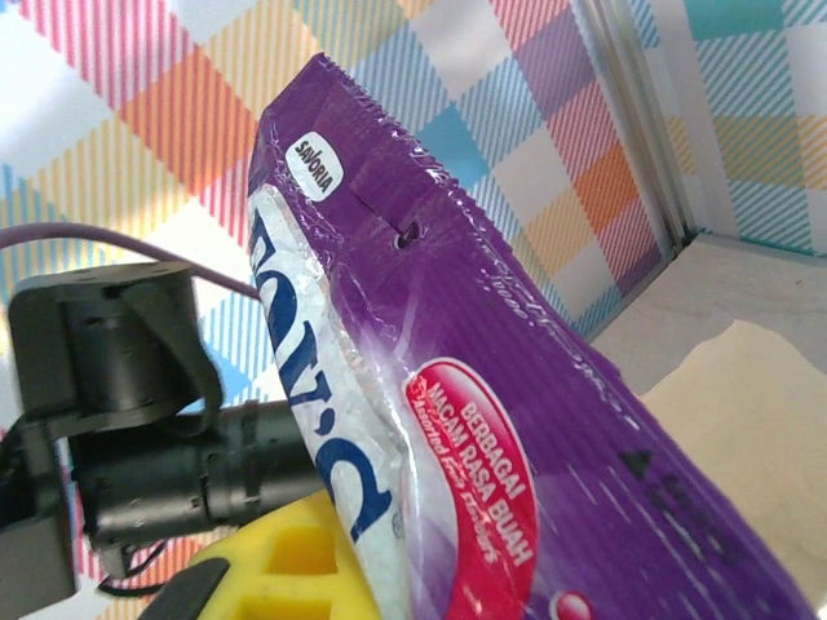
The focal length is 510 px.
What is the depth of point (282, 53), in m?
0.45
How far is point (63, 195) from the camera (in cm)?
41.4
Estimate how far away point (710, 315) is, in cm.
58.1
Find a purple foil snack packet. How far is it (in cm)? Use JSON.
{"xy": [507, 485], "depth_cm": 5.4}
